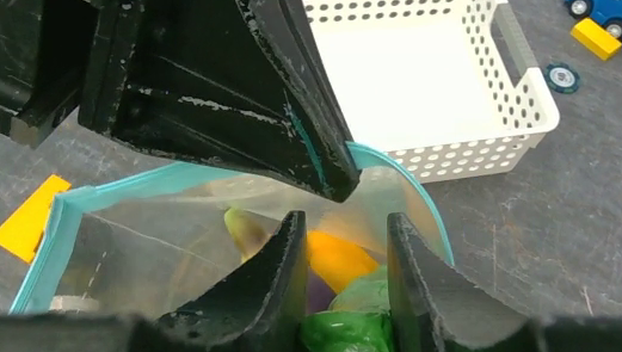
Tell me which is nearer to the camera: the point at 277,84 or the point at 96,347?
the point at 96,347

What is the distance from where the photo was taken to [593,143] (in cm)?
48.4

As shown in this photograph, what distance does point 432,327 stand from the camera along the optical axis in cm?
6.9

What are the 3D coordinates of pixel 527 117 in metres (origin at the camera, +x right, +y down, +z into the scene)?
(0.187, -0.050, 0.429)

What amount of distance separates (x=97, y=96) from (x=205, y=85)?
2.9 cm

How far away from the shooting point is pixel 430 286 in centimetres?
9.0

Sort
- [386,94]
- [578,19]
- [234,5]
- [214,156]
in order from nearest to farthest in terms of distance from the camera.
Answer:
[234,5] → [214,156] → [386,94] → [578,19]

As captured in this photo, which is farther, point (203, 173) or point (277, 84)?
point (203, 173)

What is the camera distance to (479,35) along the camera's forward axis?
503mm

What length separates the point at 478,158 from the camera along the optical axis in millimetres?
423

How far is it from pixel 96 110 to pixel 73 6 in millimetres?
30

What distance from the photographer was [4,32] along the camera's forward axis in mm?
122

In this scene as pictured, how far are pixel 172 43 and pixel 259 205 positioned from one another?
0.077 meters

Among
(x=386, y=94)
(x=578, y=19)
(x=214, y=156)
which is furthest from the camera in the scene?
(x=578, y=19)

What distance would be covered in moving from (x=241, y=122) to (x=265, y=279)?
7.7 cm

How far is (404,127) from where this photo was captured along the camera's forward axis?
488mm

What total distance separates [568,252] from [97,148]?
42.5cm

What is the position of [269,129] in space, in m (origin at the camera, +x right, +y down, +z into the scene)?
(-0.013, -0.015, 0.163)

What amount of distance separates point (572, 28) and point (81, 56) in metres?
0.568

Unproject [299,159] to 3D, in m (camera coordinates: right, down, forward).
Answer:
(-0.003, -0.006, 0.169)

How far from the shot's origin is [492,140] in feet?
1.291

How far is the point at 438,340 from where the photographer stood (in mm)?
62

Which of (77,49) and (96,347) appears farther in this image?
(77,49)
